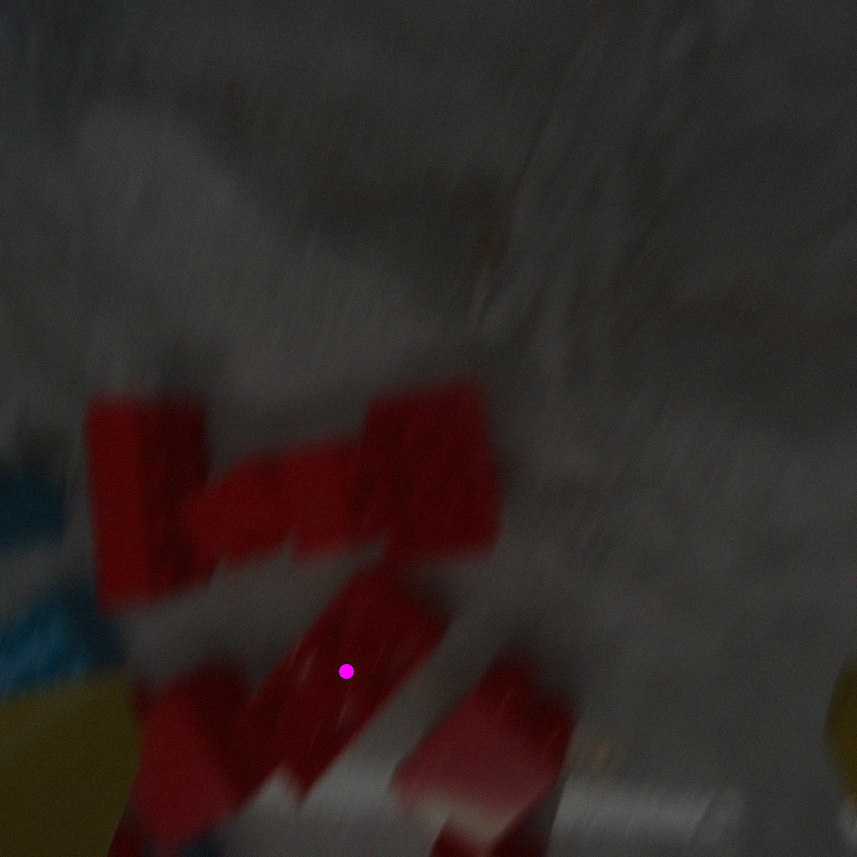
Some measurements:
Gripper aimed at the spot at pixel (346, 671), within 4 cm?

no

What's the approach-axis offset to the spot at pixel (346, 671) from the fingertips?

9.0 cm

